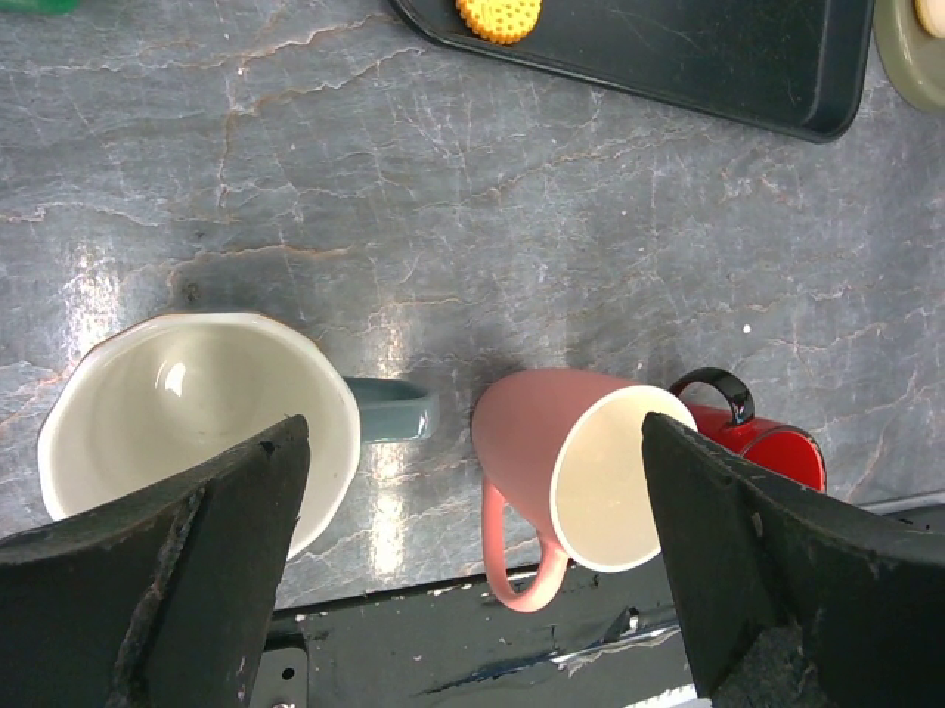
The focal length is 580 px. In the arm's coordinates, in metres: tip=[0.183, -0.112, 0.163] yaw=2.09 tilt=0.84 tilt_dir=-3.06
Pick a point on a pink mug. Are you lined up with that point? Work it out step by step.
Pink mug: at (555, 431)
Going straight down, the gripper lands at: (375, 379)
Offset right in the picture ≈ 0.067 m
Offset up in the picture ≈ -0.022 m
Picture right, in the arm's axes = (cos(yaw), sin(yaw)) = (cos(2.09), sin(2.09)) = (-0.496, 0.868)
Picture up, in the arm's axes = (-sin(yaw), cos(yaw)) = (-0.868, -0.496)
Move = offset right × picture right + offset up × picture up = 0.067 × (-0.496, 0.868) + (-0.022) × (-0.868, -0.496) = (-0.014, 0.069) m
Goal = tip + move = (0.183, -0.112) + (-0.014, 0.069) = (0.169, -0.043) m
Length of the move = √((-0.014)² + 0.069²) = 0.070 m
Lined up (within 0.02 m)? 0.070 ≥ 0.02, so no
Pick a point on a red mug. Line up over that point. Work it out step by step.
Red mug: at (783, 449)
Going straight down, the gripper lands at: (375, 379)
Offset right in the picture ≈ 0.227 m
Offset up in the picture ≈ -0.054 m
Picture right, in the arm's axes = (cos(yaw), sin(yaw)) = (cos(2.09), sin(2.09)) = (-0.496, 0.868)
Picture up, in the arm's axes = (-sin(yaw), cos(yaw)) = (-0.868, -0.496)
Move = offset right × picture right + offset up × picture up = 0.227 × (-0.496, 0.868) + (-0.054) × (-0.868, -0.496) = (-0.066, 0.224) m
Goal = tip + move = (0.183, -0.112) + (-0.066, 0.224) = (0.117, 0.112) m
Length of the move = √((-0.066)² + 0.224²) = 0.234 m
Lined up already (within 0.02 m)? 0.234 ≥ 0.02, so no
